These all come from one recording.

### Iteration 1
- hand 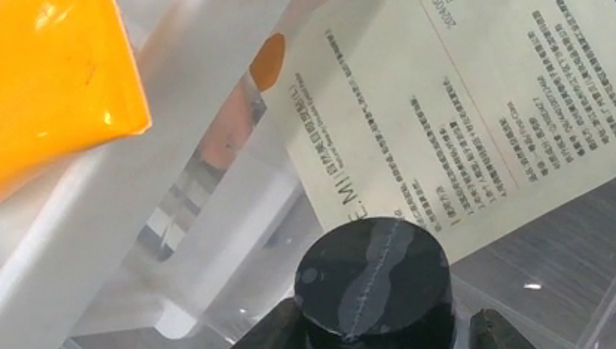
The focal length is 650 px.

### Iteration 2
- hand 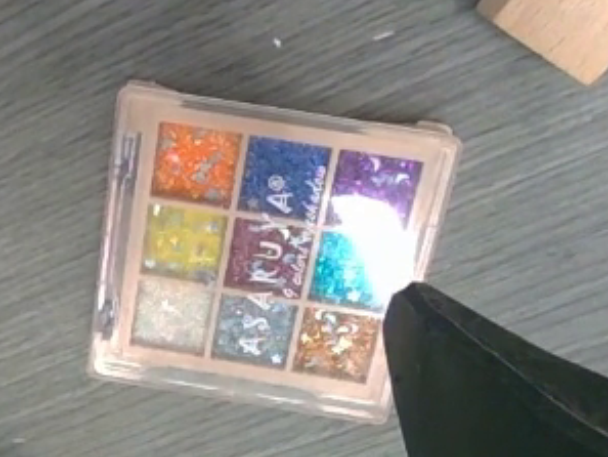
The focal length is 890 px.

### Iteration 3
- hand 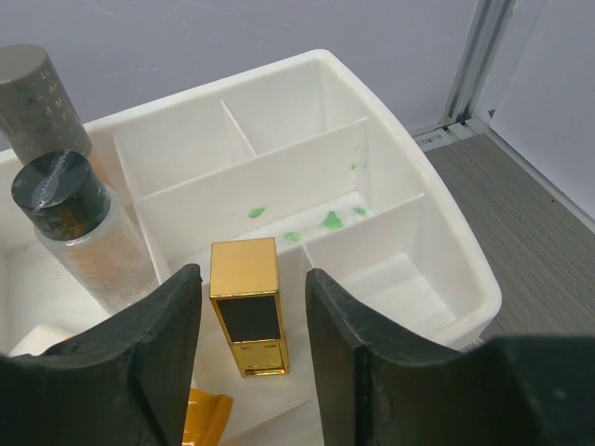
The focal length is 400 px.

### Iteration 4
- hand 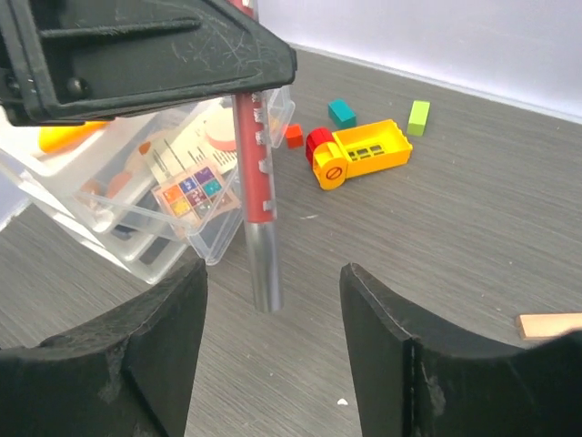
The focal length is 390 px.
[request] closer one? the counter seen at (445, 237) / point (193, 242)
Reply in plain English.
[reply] Closer: point (193, 242)
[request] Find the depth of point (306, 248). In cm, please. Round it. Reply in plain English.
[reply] Its depth is about 53 cm.
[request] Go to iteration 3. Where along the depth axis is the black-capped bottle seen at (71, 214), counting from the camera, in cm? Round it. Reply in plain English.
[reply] Its depth is about 14 cm.
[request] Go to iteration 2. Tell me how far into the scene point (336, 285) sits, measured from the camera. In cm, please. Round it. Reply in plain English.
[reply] That's 20 cm.
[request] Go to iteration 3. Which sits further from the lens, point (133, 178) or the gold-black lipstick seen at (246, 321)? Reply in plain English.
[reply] Point (133, 178) is further.
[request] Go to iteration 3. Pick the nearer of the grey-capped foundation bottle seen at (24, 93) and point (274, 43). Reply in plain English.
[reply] The grey-capped foundation bottle seen at (24, 93) is nearer.
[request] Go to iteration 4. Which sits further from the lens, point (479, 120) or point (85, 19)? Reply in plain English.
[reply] Point (479, 120) lies farther out.
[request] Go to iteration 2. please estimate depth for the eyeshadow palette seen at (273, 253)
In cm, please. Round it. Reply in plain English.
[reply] 20 cm or so.
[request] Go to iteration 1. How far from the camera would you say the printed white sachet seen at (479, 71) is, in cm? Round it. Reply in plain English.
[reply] Close to 20 cm.
